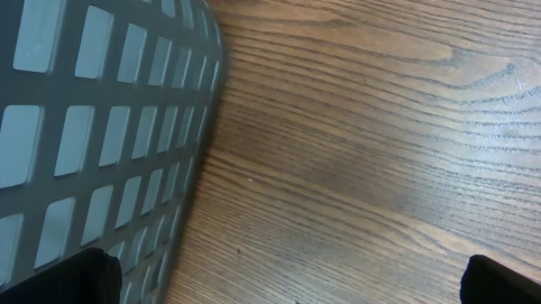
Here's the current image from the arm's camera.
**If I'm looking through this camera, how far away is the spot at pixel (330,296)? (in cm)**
approx. 28.2 cm

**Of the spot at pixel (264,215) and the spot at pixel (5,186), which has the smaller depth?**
the spot at pixel (5,186)

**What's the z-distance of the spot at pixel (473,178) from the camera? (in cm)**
approx. 24.5 cm

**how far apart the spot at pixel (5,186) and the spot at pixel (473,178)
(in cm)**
approx. 25.6 cm

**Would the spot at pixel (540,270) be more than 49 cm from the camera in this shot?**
no

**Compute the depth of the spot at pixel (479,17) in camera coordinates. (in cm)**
approx. 23.5 cm

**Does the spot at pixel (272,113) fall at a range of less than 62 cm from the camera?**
yes

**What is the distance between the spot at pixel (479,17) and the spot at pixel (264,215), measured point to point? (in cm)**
approx. 21.0 cm

